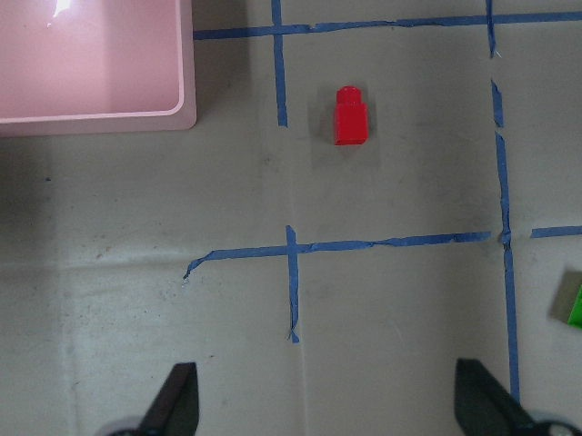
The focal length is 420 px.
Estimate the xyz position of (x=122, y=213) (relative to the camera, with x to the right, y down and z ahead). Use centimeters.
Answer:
(-18.3, -0.4, 45.4)

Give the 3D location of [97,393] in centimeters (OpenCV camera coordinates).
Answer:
(-21.0, 19.0, 45.4)

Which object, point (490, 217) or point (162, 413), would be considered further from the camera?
point (490, 217)

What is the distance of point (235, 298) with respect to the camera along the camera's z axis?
45.8 cm

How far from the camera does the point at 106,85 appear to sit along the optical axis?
0.452m

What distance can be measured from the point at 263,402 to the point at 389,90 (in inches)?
14.48

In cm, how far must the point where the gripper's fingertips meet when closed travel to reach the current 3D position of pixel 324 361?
31.8

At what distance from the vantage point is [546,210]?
0.467 meters

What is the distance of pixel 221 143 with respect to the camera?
45.7cm

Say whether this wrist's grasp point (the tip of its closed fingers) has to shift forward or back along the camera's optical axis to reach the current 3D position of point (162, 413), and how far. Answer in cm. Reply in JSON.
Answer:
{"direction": "back", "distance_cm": 4.7}

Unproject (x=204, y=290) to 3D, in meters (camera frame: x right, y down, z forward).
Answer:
(-0.096, 0.078, 0.457)

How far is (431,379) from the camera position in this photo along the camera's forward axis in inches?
18.31

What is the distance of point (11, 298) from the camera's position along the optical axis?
0.451 m

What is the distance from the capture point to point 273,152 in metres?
0.459

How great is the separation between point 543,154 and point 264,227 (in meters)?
0.319

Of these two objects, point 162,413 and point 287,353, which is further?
point 287,353

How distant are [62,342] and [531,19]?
24.55 inches

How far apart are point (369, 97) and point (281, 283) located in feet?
0.738

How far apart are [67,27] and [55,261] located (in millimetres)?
250

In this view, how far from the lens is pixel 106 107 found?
0.452m

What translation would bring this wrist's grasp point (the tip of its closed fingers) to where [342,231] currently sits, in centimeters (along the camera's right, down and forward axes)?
(4.2, -4.3, 30.1)

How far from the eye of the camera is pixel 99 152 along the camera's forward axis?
17.83 inches

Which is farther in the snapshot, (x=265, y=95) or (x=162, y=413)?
(x=265, y=95)

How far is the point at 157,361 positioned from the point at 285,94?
1.050 feet

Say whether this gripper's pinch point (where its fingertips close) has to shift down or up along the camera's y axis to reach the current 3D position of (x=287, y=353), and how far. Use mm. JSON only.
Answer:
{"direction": "down", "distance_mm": 90}
